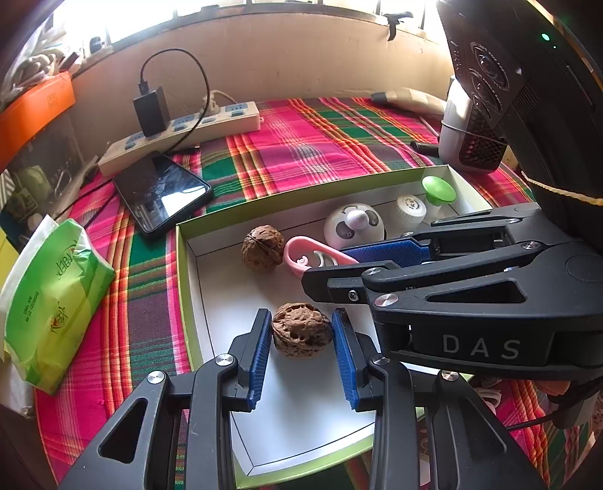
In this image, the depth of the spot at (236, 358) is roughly 8.0 centimeters.
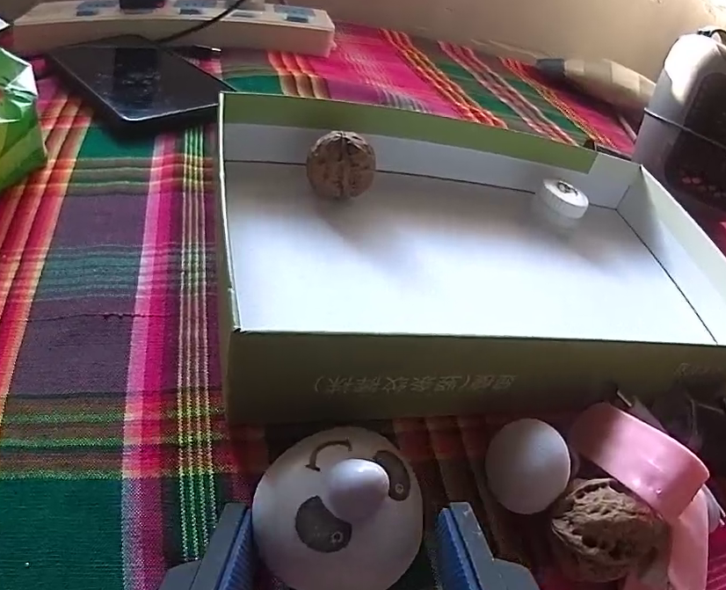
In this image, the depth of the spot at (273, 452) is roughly 13.6 centimeters.
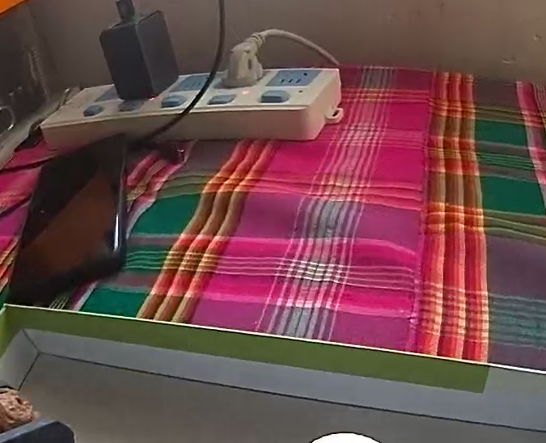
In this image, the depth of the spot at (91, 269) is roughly 25.5 centimeters.
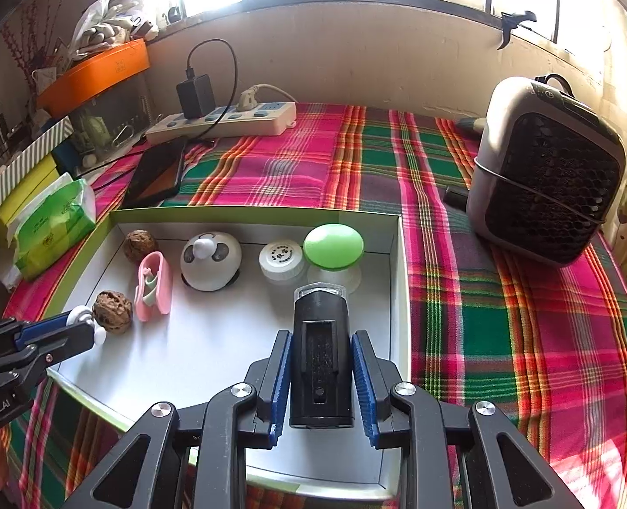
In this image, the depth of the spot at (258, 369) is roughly 8.9 centimeters.
